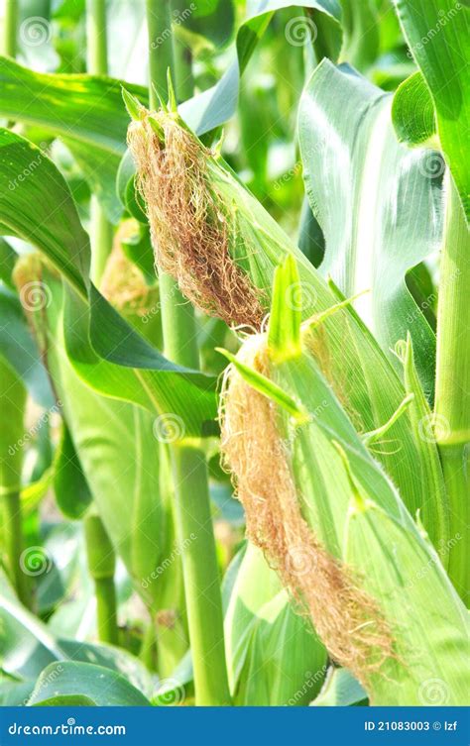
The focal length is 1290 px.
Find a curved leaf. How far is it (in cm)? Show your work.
Pixel: (370, 205)
Edges: (325, 59), (429, 392)
Size in the image = √((429 − 325)² + (392 − 59)²) = 349 px
True size ≈ 22.0 cm
Distance = focal length × true size ÷ size in the image = 1290 × 22.0 ÷ 349 = 81.3 cm
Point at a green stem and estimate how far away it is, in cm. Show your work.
Pixel: (102, 577)
Edges: (93, 513), (112, 644)
Size in the image = √((112 − 93)² + (644 − 513)²) = 132 px
True size ≈ 11.6 cm
Distance = focal length × true size ÷ size in the image = 1290 × 11.6 ÷ 132 = 113.4 cm
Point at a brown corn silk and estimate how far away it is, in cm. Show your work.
Pixel: (290, 528)
Edges: (227, 371), (367, 680)
Size in the image = √((367 − 227)² + (680 − 371)²) = 339 px
True size ≈ 16.1 cm
Distance = focal length × true size ÷ size in the image = 1290 × 16.1 ÷ 339 = 61.3 cm
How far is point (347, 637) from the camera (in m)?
0.617
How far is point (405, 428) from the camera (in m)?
0.675
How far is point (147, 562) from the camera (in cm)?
103.8
